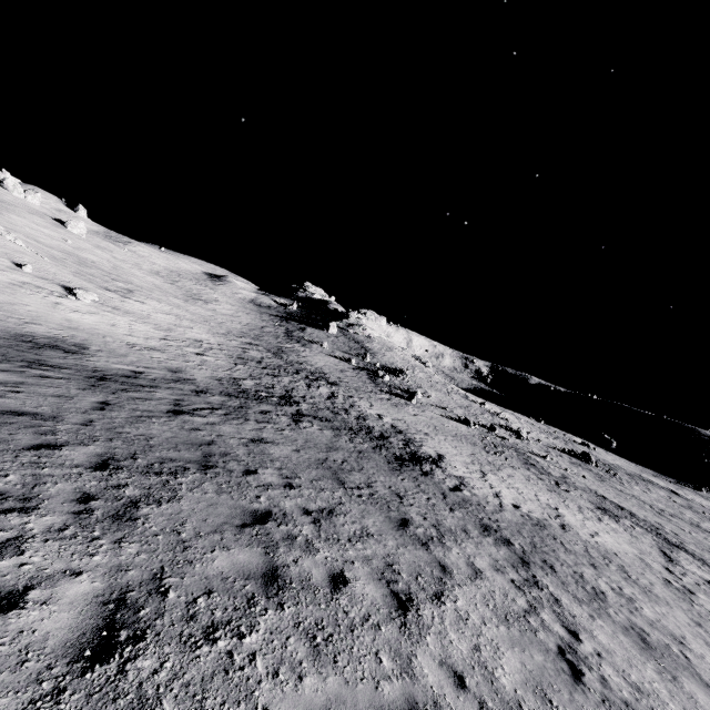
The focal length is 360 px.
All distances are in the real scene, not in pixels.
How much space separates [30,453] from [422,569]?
294 inches

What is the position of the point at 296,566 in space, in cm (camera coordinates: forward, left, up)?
(566, 93, -337)

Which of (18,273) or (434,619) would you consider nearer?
(434,619)

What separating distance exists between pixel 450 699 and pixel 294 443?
33.2ft

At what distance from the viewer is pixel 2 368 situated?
34.2 feet

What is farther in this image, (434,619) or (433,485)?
(433,485)

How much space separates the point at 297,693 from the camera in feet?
11.5

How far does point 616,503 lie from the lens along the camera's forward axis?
97.0 ft

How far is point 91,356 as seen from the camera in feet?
54.7

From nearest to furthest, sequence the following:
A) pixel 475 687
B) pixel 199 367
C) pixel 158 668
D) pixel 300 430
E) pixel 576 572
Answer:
pixel 158 668 < pixel 475 687 < pixel 576 572 < pixel 300 430 < pixel 199 367

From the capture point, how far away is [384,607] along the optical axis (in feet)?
17.9

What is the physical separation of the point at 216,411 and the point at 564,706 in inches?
519

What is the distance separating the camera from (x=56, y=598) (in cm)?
355

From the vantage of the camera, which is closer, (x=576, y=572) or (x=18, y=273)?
(x=576, y=572)

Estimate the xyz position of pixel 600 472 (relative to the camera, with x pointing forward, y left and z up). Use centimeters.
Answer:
(4866, -3368, -1604)

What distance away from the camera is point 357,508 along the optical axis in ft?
30.0

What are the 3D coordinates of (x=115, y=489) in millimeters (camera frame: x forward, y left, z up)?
(6008, 4046, -2281)

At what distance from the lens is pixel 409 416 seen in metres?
34.7

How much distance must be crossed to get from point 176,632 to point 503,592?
6.72 m

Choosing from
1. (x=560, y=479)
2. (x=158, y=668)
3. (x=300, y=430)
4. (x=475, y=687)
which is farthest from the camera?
(x=560, y=479)

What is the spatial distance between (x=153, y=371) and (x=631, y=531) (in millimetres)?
28682

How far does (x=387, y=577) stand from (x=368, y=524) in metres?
2.08

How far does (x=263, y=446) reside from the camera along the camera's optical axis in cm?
1176
